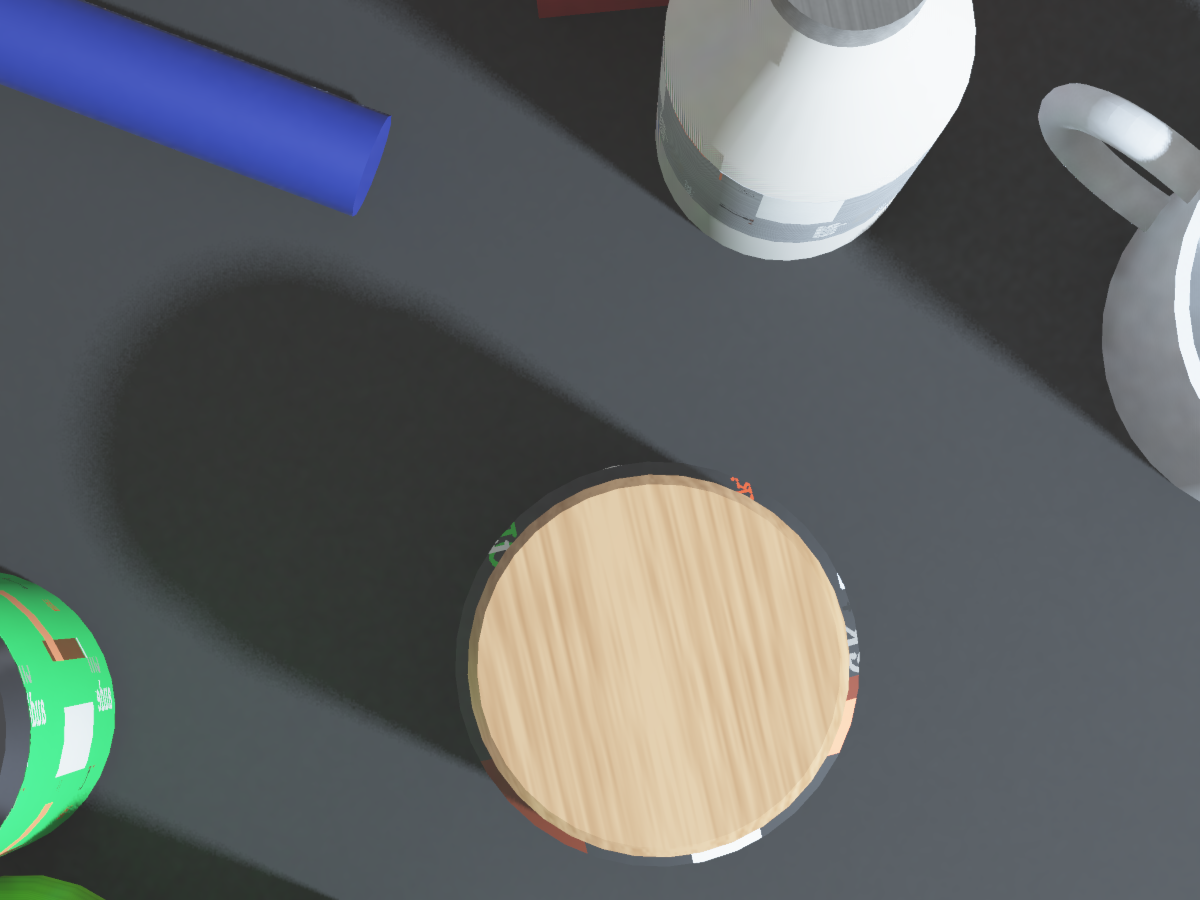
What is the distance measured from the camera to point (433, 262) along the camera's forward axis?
78.4 cm

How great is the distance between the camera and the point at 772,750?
2.195ft

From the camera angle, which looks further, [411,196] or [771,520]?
[411,196]

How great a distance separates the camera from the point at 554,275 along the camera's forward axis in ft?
2.570

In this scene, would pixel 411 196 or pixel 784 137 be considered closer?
pixel 784 137

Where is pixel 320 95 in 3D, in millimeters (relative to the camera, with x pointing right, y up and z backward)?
(-64, 81, -766)

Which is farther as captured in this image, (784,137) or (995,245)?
(995,245)

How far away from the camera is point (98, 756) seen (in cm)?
75.8

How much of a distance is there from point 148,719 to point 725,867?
13.9 centimetres

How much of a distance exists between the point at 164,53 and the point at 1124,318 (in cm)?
22.5

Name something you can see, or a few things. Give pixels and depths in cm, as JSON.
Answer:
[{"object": "jar", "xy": [657, 664], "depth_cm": 67.0}]

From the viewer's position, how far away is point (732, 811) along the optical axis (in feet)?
2.193

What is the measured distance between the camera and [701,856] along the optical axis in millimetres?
687

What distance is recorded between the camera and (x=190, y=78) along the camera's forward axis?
0.760m

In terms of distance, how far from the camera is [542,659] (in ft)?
2.198

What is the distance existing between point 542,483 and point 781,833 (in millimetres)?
99

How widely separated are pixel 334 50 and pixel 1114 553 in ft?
0.712

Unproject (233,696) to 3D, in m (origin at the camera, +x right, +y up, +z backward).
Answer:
(-0.085, -0.057, -0.779)
